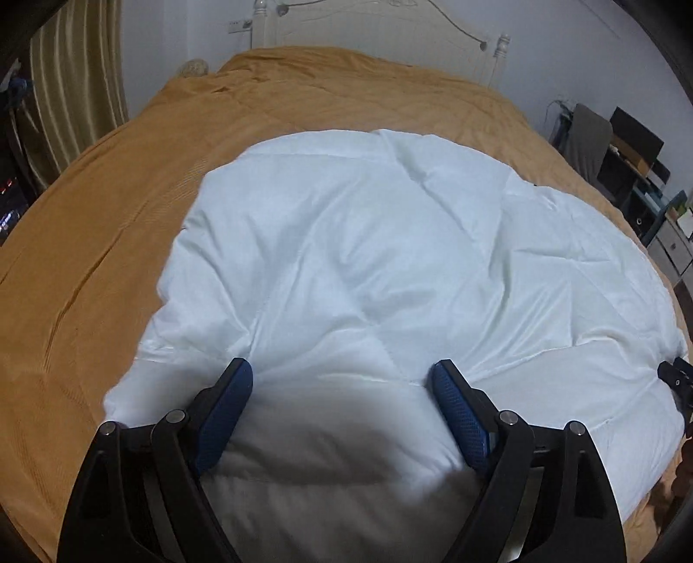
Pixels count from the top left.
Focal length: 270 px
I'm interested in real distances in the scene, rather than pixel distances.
Going straight from point (466, 328) to point (300, 82) covers 0.829 m.
Measured from the camera, point (300, 82) is 0.613 m away.
The range from the camera to point (338, 105) is 0.481 m.
The estimated distance from point (354, 451) to point (338, 105) is 0.611 m.
The depth at point (354, 451) is 0.080 m.
